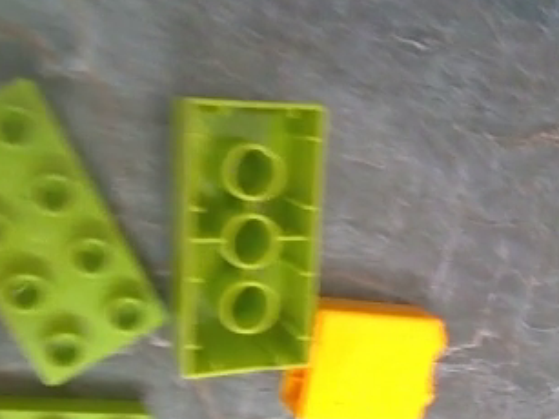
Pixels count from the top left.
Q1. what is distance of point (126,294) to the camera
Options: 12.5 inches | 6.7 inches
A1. 6.7 inches

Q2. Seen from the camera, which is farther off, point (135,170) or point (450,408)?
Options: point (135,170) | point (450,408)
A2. point (450,408)

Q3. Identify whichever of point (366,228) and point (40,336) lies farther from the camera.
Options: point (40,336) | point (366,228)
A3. point (366,228)

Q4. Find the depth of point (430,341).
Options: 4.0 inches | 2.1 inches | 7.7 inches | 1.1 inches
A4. 7.7 inches

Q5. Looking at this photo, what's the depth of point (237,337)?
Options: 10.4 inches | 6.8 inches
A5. 6.8 inches

